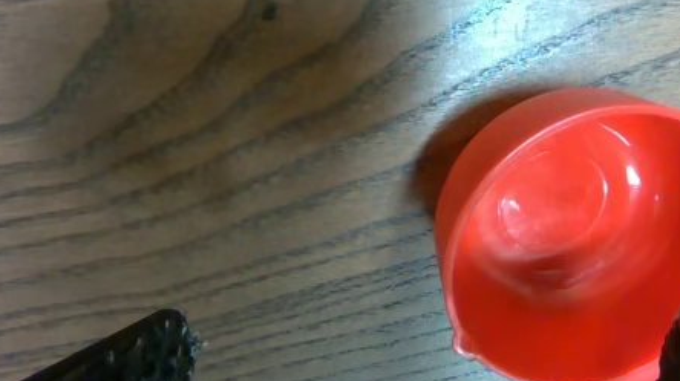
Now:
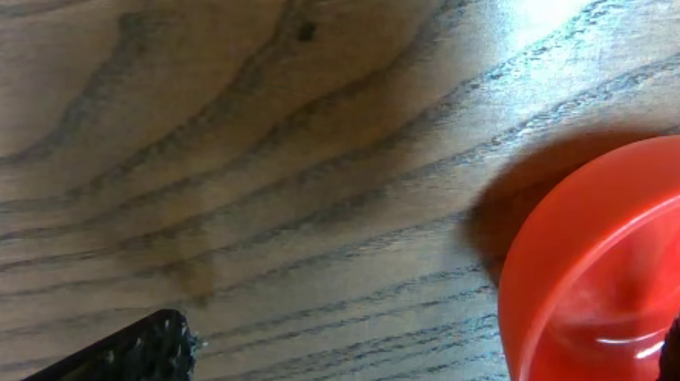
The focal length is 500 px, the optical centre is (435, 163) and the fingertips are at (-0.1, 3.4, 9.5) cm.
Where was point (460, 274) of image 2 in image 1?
[407, 219]
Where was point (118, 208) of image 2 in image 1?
[110, 168]
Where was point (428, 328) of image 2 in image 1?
[382, 268]
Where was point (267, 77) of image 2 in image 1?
[236, 51]
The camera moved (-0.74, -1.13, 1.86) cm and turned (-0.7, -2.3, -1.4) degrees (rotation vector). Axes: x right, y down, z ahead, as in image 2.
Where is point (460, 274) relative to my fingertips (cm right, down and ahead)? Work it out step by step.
Match in image 1: (407, 219)
Lens distortion: small
Without the rotation = (407, 219) rotated by (0.7, 2.3, 1.4) degrees = (426, 212)
Parallax in y = 212 − 274 = -62 px
Pixels from centre = 212 − 163 = 49 px
Depth = (focal length × move down − pixels from centre × move ahead) / parallax = (500 × (-1.13) − 49 × 1.86) / (-62) = (-565 − 91.14) / (-62) = -656.14 / (-62) = 10.6 cm
Right of the camera = (x − centre x) × depth / focal length = (460 − 435) × 10.6 / 500 = 0.5 cm
Down from the camera = (y − centre y) × depth / focal length = (274 − 163) × 10.6 / 500 = 2.4 cm
Offset = (right, down, depth) − fingertips = (0.5, 2.4, 10.6) − (-0.1, 3.4, 9.5) = (0.6, -1.0, 1.1) cm
Is that point where the fingertips would close? maybe
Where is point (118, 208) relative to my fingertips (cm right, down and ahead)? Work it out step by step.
Match in image 1: (110, 168)
Lens distortion: small
Without the rotation = (110, 168) rotated by (0.7, 2.3, 1.4) degrees = (138, 154)
Parallax in y = 154 − 208 = -54 px
Pixels from centre = 154 − 163 = -9 px
Depth = (focal length × move down − pixels from centre × move ahead) / parallax = (500 × (-1.13) − (-9) × 1.86) / (-54) = (-565 − (-16.74)) / (-54) = -548.26 / (-54) = 10.2 cm
Right of the camera = (x − centre x) × depth / focal length = (118 − 435) × 10.2 / 500 = -6.5 cm
Down from the camera = (y − centre y) × depth / focal length = (208 − 163) × 10.2 / 500 = 0.9 cm
Offset = (right, down, depth) − fingertips = (-6.5, 0.9, 10.2) − (-0.1, 3.4, 9.5) = (-6.4, -2.5, 0.7) cm
Is that point where the fingertips would close? no
